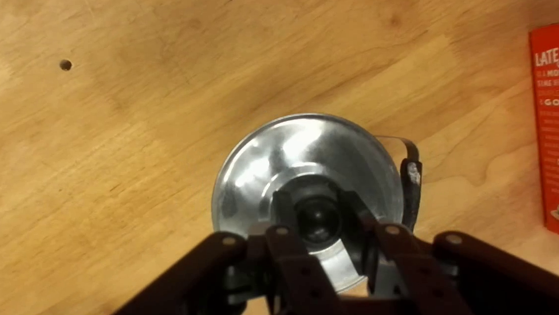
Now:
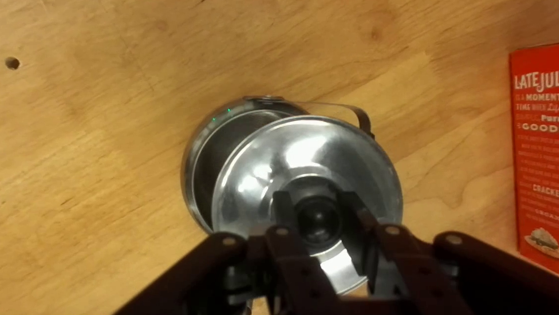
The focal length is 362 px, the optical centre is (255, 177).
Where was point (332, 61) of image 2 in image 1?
[354, 48]
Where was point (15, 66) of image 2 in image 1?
[68, 67]
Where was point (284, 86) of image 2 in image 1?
[309, 74]
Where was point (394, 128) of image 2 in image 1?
[416, 109]
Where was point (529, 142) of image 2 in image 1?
[551, 117]
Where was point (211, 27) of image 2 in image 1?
[240, 23]
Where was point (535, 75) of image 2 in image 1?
[555, 51]
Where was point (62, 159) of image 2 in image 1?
[110, 150]
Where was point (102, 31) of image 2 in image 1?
[143, 32]
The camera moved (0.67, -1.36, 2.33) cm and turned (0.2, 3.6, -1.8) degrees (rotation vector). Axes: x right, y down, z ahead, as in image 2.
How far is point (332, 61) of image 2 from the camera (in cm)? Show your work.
In image 1: (354, 48)
Lens distortion: small
Without the rotation = (354, 48) rotated by (-0.2, -3.6, 1.8) degrees = (334, 54)
Shift in y = 54 − 61 = -7 px, too small to triangulate
Estimated depth ≈ 30.2 cm
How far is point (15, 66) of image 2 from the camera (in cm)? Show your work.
In image 1: (68, 67)
Lens distortion: small
Without the rotation = (68, 67) rotated by (-0.2, -3.6, 1.8) degrees = (42, 58)
Shift in x = 42 − 15 = 27 px
Pixels from centre = 42 − 255 = -213 px
Depth = (focal length × move right − pixels from centre × move ahead) ÷ shift = (362 × 0.67 − (-213) × 2.33) ÷ 27 = (242.54 − (-496.29)) ÷ 27 = 738.83 ÷ 27 = 27.4 cm
